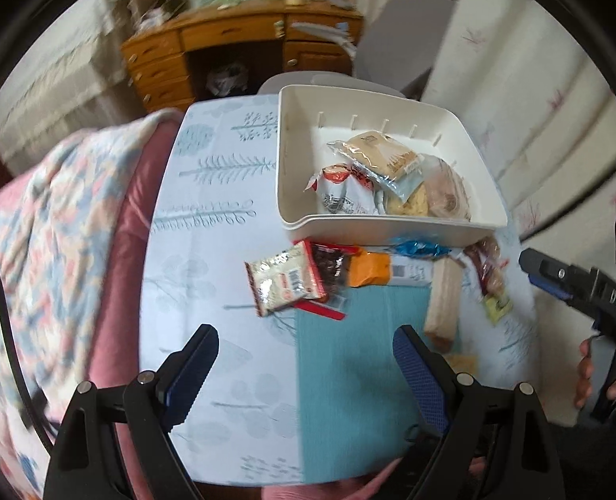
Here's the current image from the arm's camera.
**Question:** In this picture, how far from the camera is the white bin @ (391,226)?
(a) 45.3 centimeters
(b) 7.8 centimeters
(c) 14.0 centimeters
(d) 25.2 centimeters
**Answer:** (d) 25.2 centimeters

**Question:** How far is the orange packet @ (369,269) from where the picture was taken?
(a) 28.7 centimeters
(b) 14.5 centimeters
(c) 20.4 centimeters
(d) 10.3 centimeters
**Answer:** (a) 28.7 centimeters

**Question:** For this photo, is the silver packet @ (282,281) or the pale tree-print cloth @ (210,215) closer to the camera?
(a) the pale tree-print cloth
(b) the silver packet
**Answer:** (b) the silver packet

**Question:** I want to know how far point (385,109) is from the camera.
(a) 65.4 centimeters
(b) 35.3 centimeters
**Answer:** (b) 35.3 centimeters

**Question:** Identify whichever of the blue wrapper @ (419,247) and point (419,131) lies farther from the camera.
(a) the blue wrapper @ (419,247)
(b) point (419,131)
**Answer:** (b) point (419,131)

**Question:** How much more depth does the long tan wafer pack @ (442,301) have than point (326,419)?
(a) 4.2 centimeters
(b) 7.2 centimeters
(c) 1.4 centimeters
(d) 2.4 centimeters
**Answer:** (a) 4.2 centimeters

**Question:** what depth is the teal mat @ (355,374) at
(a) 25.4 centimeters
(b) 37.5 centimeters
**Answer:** (a) 25.4 centimeters

